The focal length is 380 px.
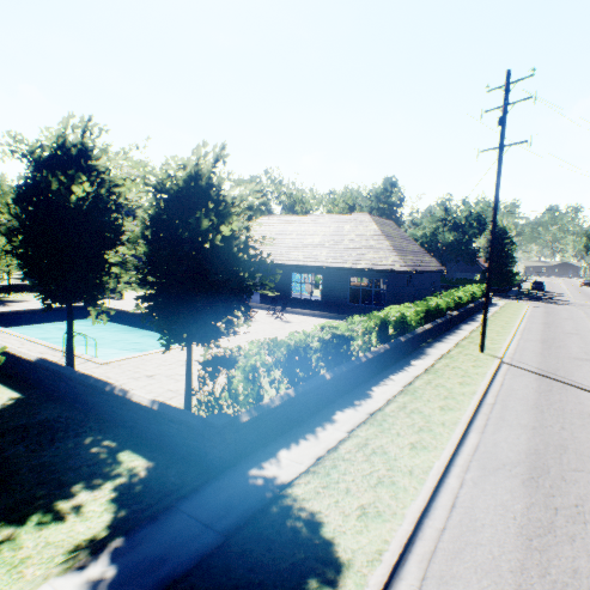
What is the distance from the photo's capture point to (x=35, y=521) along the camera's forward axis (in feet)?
18.6

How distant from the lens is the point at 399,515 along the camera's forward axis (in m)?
5.96

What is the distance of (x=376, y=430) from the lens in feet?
29.3

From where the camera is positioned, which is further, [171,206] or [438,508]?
[171,206]

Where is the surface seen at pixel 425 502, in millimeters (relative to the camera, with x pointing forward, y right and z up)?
(6317, 2171, -3446)

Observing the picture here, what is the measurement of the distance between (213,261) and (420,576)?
6168mm

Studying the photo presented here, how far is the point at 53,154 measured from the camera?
1107 centimetres

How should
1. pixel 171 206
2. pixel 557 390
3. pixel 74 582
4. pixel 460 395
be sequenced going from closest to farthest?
1. pixel 74 582
2. pixel 171 206
3. pixel 460 395
4. pixel 557 390

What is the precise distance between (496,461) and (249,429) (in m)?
5.19

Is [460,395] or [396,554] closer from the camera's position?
[396,554]

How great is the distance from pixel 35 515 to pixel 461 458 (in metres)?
7.77

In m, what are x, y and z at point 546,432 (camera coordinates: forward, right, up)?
(9.41, 6.22, -3.41)

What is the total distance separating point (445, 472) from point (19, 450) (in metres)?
8.47

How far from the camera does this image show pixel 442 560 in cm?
523

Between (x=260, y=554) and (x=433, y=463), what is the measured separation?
406cm

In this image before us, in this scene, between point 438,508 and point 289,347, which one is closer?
point 438,508

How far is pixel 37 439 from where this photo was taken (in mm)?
8001

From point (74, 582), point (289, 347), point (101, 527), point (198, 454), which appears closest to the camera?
point (74, 582)

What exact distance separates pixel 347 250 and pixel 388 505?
2358 cm

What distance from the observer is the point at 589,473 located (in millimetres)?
7593

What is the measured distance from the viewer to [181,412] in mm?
7766

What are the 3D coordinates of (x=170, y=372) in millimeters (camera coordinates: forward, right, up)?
(12906, -4192, -2632)

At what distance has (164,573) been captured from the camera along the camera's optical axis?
15.5 ft
